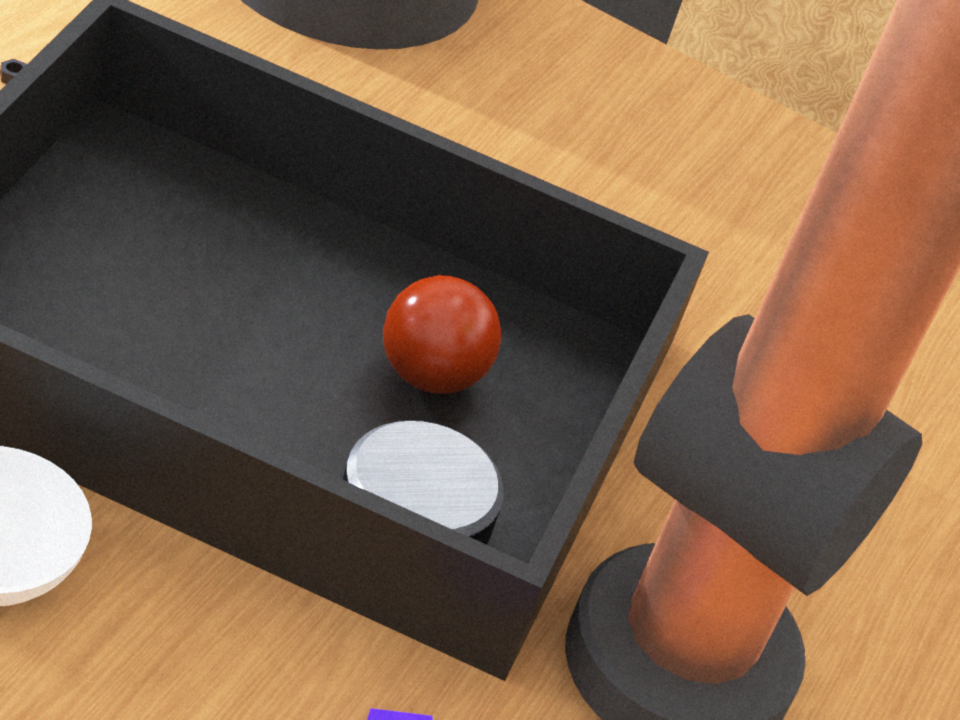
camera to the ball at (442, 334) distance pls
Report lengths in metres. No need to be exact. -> 1.2 metres
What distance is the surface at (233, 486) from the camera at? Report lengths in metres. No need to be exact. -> 1.1 metres
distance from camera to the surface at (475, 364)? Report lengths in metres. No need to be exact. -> 1.2 metres
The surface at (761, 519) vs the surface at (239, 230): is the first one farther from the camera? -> no
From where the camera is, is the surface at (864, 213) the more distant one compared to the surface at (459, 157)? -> no
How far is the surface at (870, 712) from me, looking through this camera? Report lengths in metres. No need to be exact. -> 1.2 metres
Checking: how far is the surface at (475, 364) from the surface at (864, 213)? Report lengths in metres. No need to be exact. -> 0.4 metres
